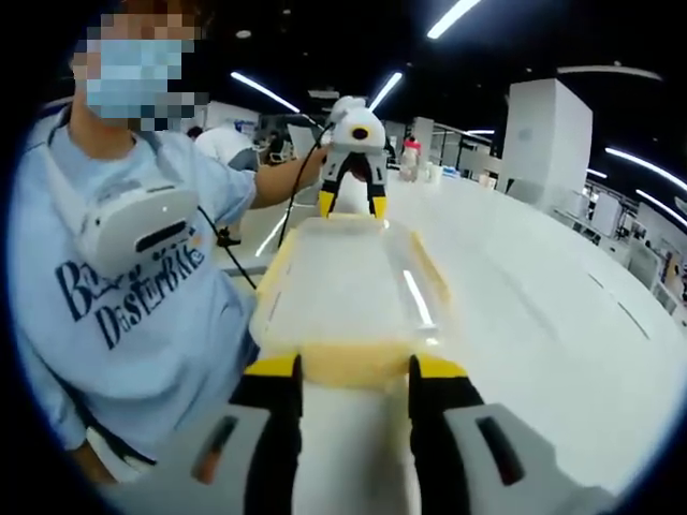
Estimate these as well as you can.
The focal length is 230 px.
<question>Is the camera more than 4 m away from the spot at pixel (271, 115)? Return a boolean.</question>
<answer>True</answer>
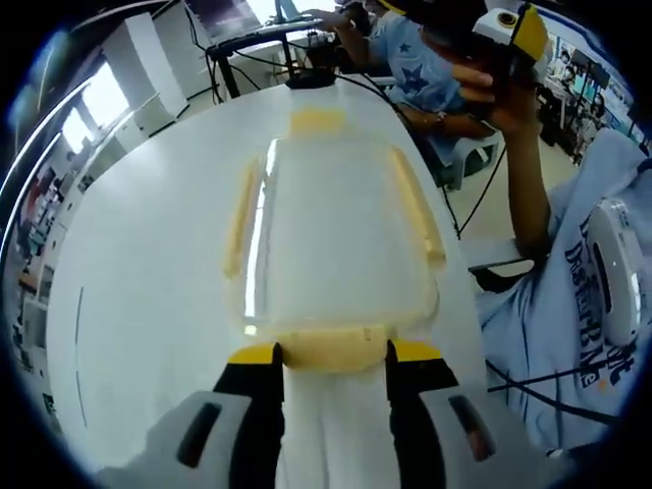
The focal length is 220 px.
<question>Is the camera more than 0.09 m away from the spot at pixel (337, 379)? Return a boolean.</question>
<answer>True</answer>
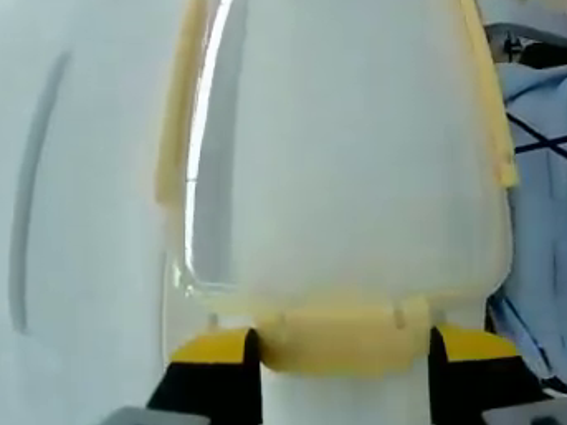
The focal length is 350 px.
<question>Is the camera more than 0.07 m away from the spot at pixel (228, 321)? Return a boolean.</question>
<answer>True</answer>
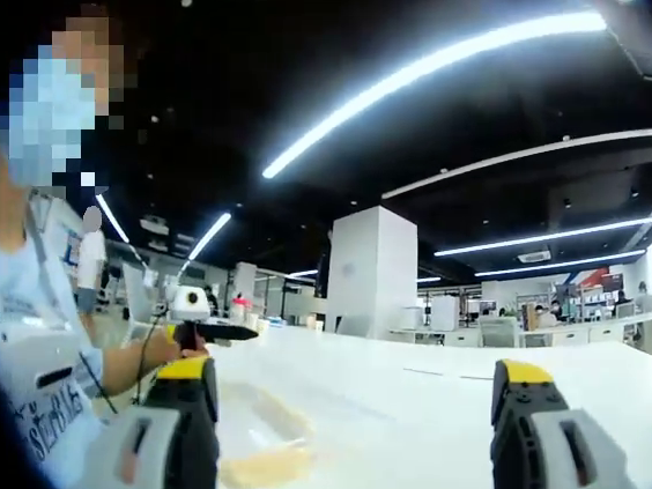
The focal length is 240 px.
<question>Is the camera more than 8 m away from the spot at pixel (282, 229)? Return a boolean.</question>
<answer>False</answer>
